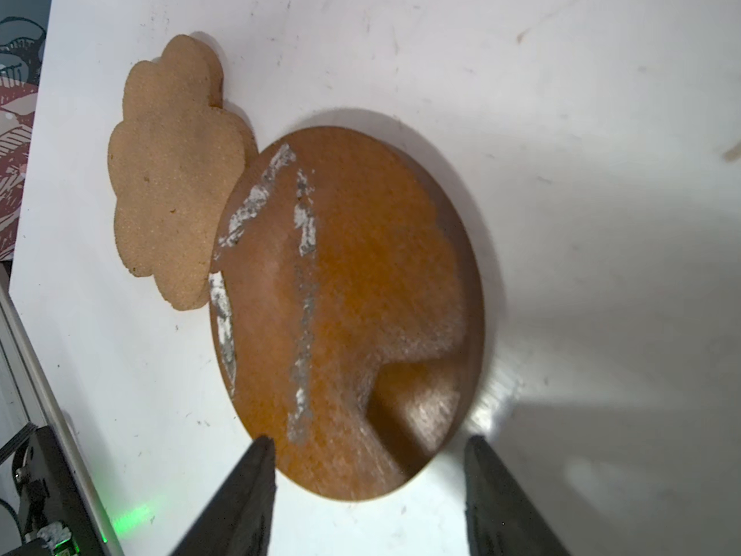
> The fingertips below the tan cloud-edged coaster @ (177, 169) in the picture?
Yes.
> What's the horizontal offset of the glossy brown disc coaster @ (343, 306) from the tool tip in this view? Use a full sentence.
Taken left-right from the claw, the glossy brown disc coaster @ (343, 306) is located 0.6 centimetres left.
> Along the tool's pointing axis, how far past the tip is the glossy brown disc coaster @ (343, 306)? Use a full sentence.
Counting only the direction the gripper points, the glossy brown disc coaster @ (343, 306) is ahead of the jaw tips by 3.3 centimetres.
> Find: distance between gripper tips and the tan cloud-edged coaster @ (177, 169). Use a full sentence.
Measured at the fingertips, my distance to the tan cloud-edged coaster @ (177, 169) is 14.6 centimetres.
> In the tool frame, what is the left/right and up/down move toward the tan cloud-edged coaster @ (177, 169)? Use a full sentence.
The in-plane displacement from the gripper axis to the tan cloud-edged coaster @ (177, 169) amounts to 8.7 centimetres left and 3.1 centimetres up.
